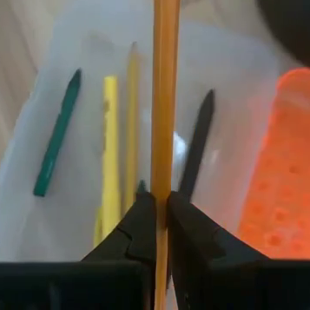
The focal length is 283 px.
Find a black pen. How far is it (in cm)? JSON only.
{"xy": [199, 141], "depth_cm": 18.7}
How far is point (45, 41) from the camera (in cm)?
19.6
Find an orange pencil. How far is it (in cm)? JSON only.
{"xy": [163, 102], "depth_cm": 8.7}
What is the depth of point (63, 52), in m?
0.20
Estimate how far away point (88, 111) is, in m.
0.19
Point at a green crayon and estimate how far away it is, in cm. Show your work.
Pixel: (58, 131)
Edge pixels: (38, 195), (79, 69)
Size in the image = sqrt((79 - 38)^2 + (195 - 69)^2) = 133 px
True size ≈ 8.8 cm
Distance from the camera = focal length * true size / size in the image = 283 * 8.8 / 133 = 18.7 cm
